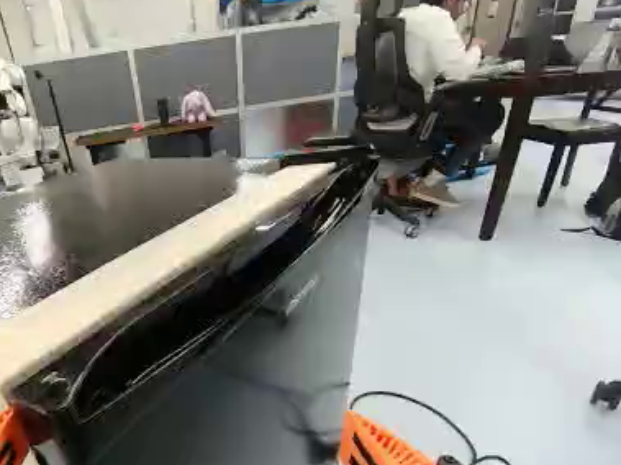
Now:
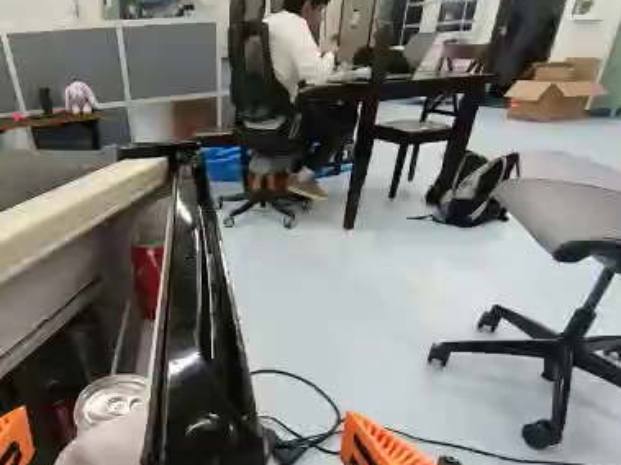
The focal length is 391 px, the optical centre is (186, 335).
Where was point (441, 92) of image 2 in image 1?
[608, 86]
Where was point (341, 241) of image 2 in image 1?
[476, 254]
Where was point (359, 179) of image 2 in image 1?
[504, 184]
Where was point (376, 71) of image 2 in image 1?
[530, 64]
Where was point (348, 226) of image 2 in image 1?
[485, 237]
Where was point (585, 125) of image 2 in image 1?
out of view
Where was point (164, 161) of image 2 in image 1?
[332, 167]
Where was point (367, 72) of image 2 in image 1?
[520, 66]
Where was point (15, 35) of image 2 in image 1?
[141, 49]
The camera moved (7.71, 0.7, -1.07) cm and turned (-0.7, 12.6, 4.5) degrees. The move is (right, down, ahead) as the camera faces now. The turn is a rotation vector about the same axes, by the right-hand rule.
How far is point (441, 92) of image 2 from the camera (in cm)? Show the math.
In image 1: (608, 86)
Lens distortion: too large to triangulate
Depth ≈ 213.2 cm
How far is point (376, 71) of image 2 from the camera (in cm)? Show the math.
In image 1: (530, 64)
Lens distortion: too large to triangulate
Depth ≈ 194.9 cm
